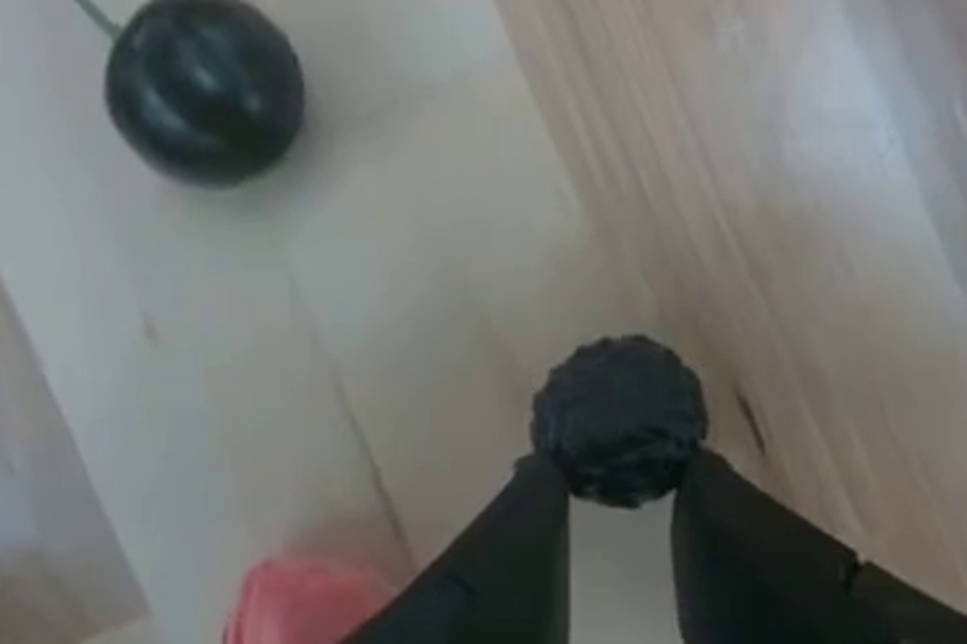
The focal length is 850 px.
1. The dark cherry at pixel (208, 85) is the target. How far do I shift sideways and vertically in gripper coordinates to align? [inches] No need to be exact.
2 inches to the left, 2 inches up.
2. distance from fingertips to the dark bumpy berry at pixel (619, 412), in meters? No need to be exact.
0.01 meters.
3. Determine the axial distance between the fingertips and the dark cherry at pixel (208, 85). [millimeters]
17 millimeters.
